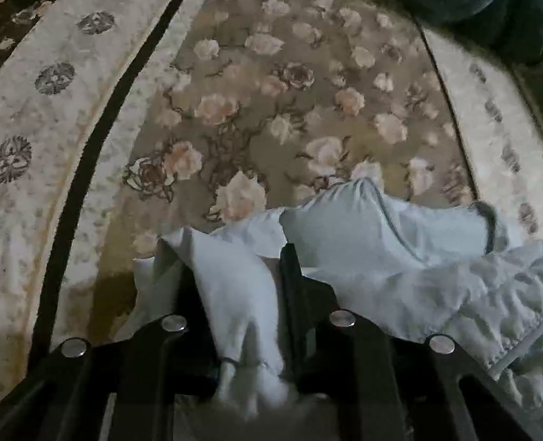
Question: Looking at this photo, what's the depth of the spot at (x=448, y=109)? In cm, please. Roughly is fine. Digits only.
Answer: 40

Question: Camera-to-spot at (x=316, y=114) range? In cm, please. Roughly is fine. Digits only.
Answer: 32

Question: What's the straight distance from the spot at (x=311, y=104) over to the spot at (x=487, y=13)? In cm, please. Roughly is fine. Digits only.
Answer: 55

